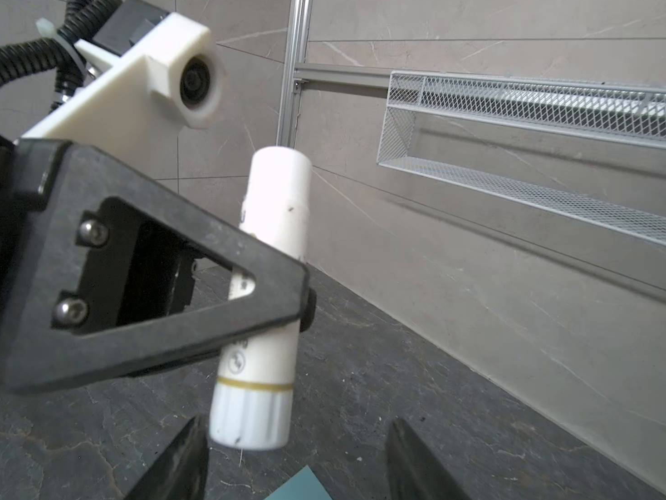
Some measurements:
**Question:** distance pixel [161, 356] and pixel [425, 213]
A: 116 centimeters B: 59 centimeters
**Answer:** B

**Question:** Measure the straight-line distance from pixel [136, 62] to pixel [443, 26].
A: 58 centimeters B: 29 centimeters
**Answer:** A

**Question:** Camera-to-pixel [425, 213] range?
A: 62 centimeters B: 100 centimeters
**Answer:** A

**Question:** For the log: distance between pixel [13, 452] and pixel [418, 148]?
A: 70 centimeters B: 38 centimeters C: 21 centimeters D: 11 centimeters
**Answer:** A

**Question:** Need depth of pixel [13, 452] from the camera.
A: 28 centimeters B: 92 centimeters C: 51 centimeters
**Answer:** A

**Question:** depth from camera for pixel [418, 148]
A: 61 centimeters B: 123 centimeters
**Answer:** A

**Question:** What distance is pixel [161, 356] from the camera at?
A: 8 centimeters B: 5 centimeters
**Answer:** A

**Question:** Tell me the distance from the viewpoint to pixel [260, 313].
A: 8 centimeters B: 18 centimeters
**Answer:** A

